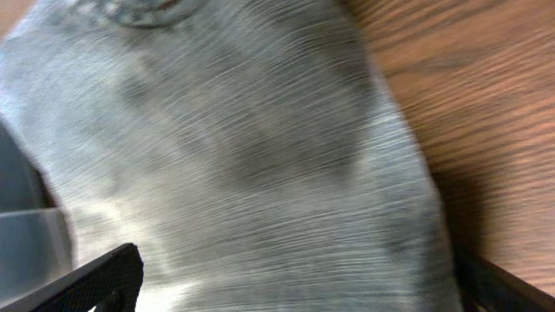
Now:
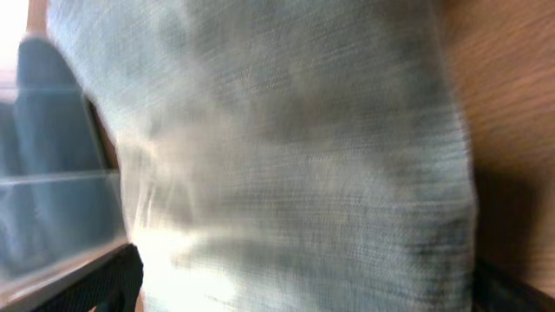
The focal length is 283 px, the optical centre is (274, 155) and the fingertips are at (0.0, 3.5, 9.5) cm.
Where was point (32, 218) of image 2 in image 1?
out of view
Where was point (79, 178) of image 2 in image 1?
[8, 216]
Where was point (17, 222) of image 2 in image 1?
out of view
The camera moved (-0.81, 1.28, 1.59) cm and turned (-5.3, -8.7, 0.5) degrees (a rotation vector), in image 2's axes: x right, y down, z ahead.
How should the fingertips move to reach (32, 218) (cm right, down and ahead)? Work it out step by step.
In image 1: out of view, so can't triangulate
Depth by eye ≈ 24.6 cm
Right of the camera ≈ -21.4 cm
Down from the camera ≈ 5.6 cm
From the fingertips = (right, down, depth) - fingertips = (-21.4, 5.6, 24.6) - (0.0, 3.5, 9.5) = (-21.4, 2.1, 15.1) cm
Would the fingertips close on that exact spot? no
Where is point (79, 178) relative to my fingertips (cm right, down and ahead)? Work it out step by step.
In image 1: (8, 216)
Lens distortion: small
Corrected for the turn = (8, 216) rotated by (5.3, 8.7, -0.5) degrees = (83, 185)
Disparity in y = 185 - 178 = 7 px, too small to triangulate
Depth by eye ≈ 27.4 cm
Right of the camera ≈ -19.2 cm
Down from the camera ≈ 2.3 cm
From the fingertips = (right, down, depth) - fingertips = (-19.2, 2.3, 27.4) - (0.0, 3.5, 9.5) = (-19.2, -1.2, 17.9) cm
Would the fingertips close on that exact spot? no
